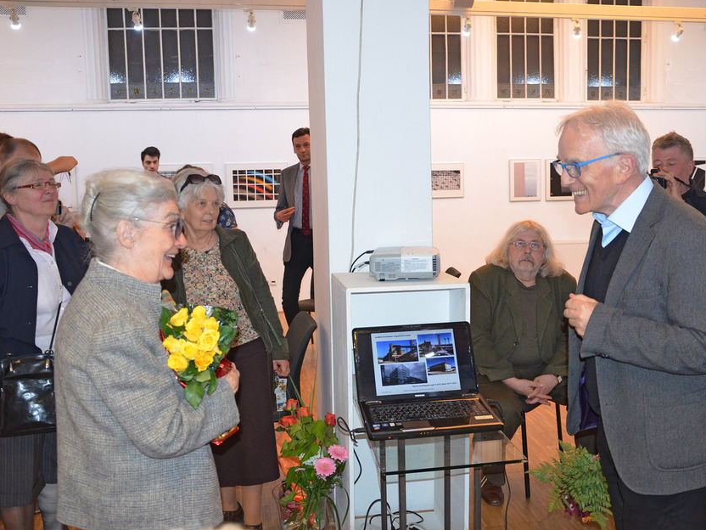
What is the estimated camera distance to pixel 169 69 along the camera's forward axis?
8.93 meters

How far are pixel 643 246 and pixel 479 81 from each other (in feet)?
26.3

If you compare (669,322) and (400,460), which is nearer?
(669,322)

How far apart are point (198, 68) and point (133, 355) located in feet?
26.3

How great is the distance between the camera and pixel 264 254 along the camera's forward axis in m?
8.98

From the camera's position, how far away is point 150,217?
1772 millimetres

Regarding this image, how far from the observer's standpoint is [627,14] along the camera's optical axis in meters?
8.29

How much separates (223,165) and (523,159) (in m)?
4.14

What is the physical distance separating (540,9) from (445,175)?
7.90 feet

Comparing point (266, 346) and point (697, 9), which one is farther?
point (697, 9)

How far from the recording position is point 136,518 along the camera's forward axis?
169 centimetres

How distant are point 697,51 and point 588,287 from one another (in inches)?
366

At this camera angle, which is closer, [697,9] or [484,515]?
[484,515]

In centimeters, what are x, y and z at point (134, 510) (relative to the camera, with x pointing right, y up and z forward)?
(-54, -61, 169)

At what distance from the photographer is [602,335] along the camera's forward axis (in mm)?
1744

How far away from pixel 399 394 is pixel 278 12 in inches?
299

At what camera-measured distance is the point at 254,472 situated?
3190 millimetres

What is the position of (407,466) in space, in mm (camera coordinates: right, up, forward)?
(173, -636, 2130)

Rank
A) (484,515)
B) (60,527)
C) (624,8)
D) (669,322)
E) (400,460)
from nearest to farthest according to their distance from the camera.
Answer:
(669,322)
(400,460)
(60,527)
(484,515)
(624,8)

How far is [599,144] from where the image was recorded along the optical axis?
1.87 meters

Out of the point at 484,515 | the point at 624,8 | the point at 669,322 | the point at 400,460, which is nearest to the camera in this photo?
the point at 669,322

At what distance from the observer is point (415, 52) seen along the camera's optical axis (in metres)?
2.94

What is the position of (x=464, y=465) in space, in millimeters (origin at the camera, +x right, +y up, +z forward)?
(350, -630, 2112)
